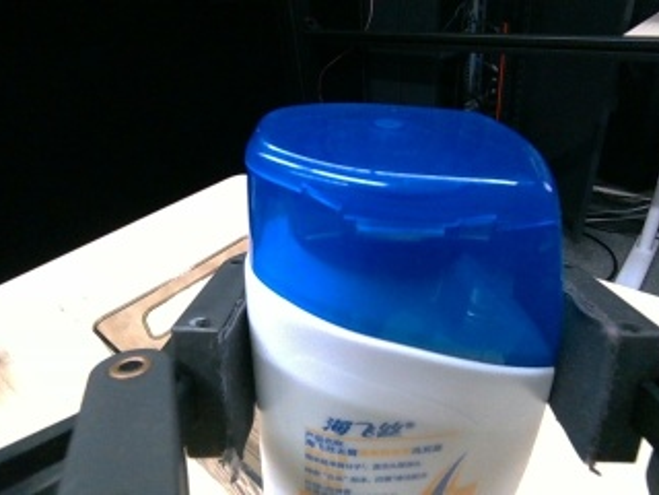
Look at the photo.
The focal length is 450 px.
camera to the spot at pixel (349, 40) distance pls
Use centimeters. 116.5 cm.
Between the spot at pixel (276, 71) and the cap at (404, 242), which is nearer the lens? The cap at (404, 242).
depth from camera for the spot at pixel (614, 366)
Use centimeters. 6.6 cm.
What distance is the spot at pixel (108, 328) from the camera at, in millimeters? 339 mm.
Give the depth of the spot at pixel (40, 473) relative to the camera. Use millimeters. 64 mm.
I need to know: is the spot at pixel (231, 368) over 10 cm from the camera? No.
